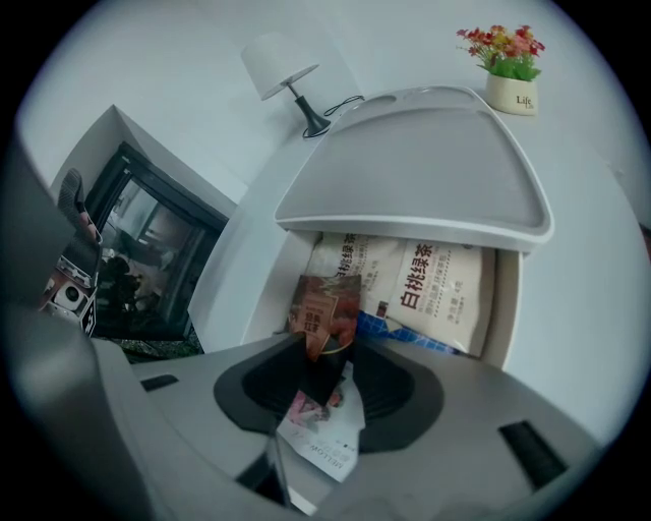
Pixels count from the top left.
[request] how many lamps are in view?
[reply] There is one lamp.
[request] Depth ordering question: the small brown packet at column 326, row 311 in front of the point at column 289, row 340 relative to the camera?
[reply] no
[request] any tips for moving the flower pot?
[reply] Grip it around the pale pot rather than the blooms, and keep it upright.
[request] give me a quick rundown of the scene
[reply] A gripper is reaching toward an open drawer in a white surface, with packets of different colors in and around it. A grey tray sits above the drawer, and a lamp and a pot of flowers stand further back. Off to the left there's a dark-framed glass door or window.
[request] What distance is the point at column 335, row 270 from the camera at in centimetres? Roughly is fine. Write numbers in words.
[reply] thirteen centimetres
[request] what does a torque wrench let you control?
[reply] How tightly a fastener is turned
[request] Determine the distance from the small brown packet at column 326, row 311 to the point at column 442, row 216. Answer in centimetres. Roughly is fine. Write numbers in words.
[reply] ten centimetres
